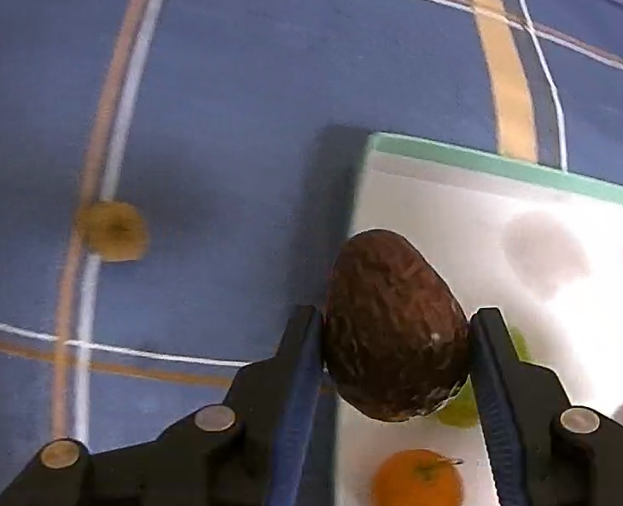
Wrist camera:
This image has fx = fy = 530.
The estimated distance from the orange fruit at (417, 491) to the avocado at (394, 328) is 10 cm.
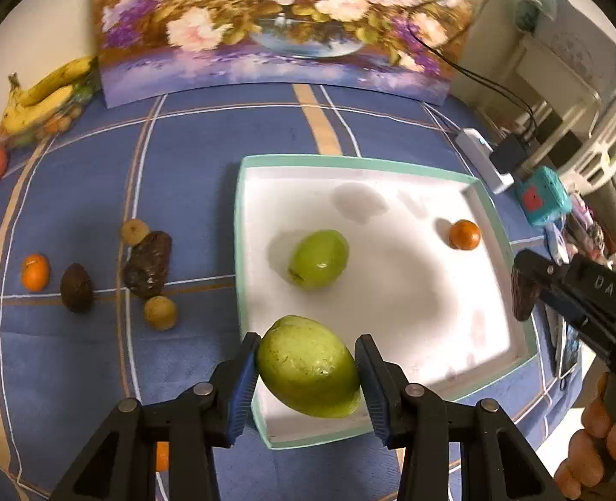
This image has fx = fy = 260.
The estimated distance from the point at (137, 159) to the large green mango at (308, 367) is 27 cm.
